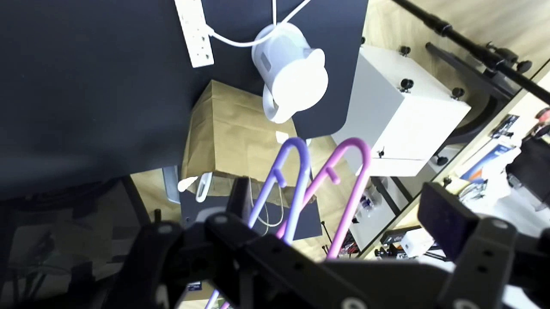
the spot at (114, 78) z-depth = 72.0 centimetres
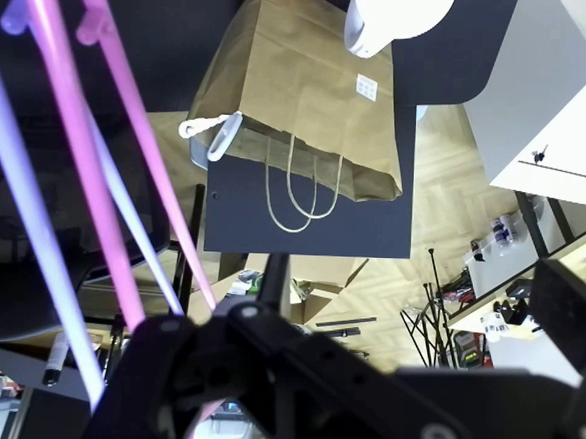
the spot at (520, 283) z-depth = 164.2 centimetres
